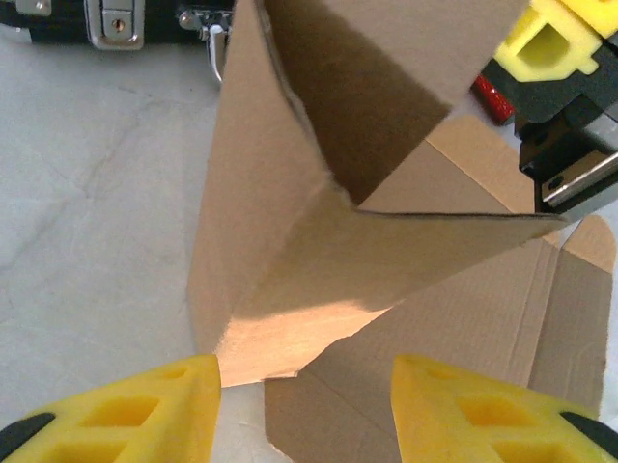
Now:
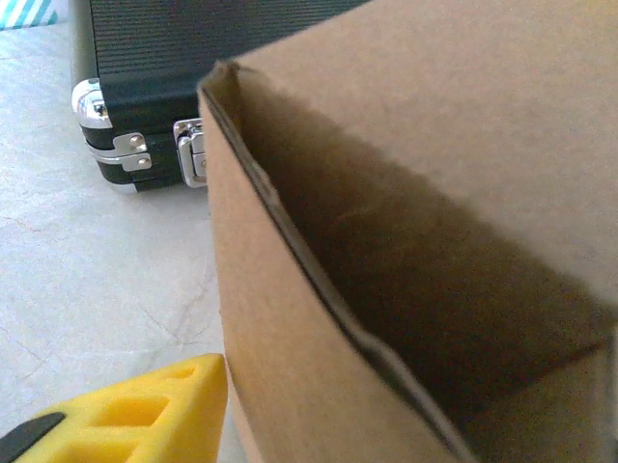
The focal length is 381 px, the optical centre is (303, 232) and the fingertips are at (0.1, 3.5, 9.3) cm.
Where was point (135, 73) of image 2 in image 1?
out of view
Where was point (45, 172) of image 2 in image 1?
out of view
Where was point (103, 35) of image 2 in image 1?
out of view
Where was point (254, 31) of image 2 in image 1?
out of view
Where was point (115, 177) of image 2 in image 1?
[5, 18]
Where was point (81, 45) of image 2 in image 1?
out of view
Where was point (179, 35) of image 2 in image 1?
out of view
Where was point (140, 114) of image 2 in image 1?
out of view
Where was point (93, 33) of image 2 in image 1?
out of view
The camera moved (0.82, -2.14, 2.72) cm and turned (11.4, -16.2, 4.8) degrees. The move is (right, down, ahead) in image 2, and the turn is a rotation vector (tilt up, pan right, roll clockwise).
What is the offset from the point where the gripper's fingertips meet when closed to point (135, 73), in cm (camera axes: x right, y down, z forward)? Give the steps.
In image 1: out of view, so can't triangulate
Depth by eye ≈ 16.8 cm
Right of the camera = (x - centre x) × depth / focal length = (135 - 303) × 16.8 / 381 = -7.4 cm
Down from the camera = (y - centre y) × depth / focal length = (73 - 232) × 16.8 / 381 = -7.0 cm
Offset = (right, down, depth) - fingertips = (-7.4, -7.0, 16.8) - (0.1, 3.5, 9.3) = (-7.5, -10.5, 7.5) cm
Is that point where the fingertips would close? no
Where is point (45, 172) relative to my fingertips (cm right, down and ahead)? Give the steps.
In image 1: out of view, so can't triangulate
Depth by eye ≈ 21.4 cm
Right of the camera ≈ -14.7 cm
Down from the camera ≈ -3.5 cm
Offset = (right, down, depth) - fingertips = (-14.7, -3.5, 21.4) - (0.1, 3.5, 9.3) = (-14.8, -7.0, 12.1) cm
Is that point where the fingertips would close? no
